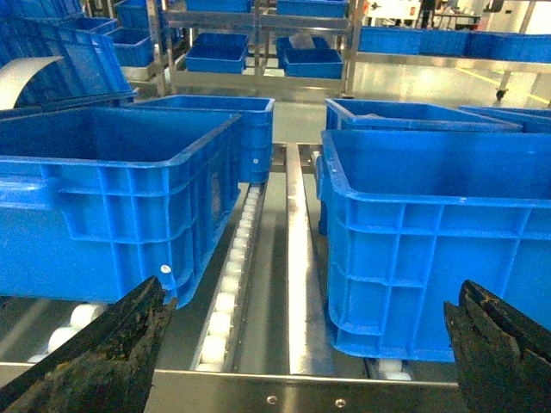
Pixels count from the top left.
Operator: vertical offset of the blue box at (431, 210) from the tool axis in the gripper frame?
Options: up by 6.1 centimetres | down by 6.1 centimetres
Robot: down by 6.1 centimetres
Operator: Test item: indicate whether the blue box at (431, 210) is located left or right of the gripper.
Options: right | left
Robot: right
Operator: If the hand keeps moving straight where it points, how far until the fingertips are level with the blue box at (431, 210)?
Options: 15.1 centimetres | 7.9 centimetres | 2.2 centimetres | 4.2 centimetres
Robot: 15.1 centimetres
